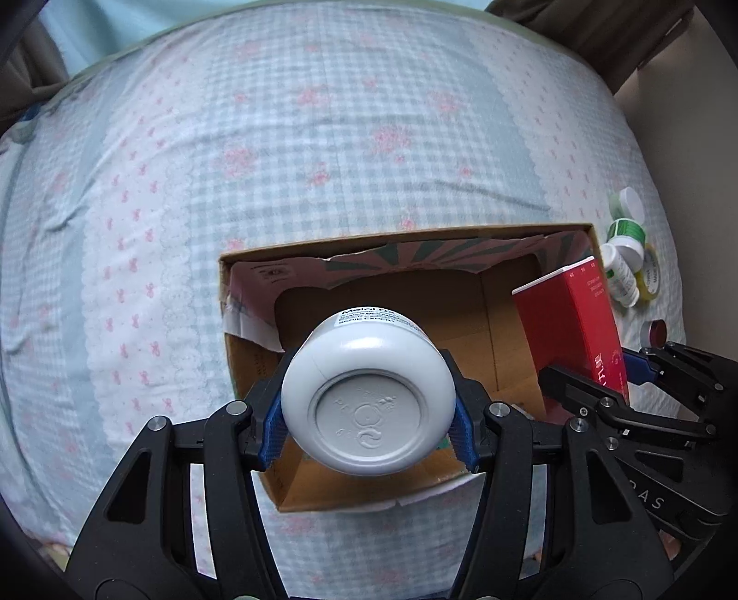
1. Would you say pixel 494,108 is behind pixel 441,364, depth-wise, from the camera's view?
Yep.
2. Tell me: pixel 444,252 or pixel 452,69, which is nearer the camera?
Pixel 444,252.
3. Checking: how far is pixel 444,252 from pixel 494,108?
Approx. 27.3 cm.
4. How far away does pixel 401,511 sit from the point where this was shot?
Approx. 23.1 cm.
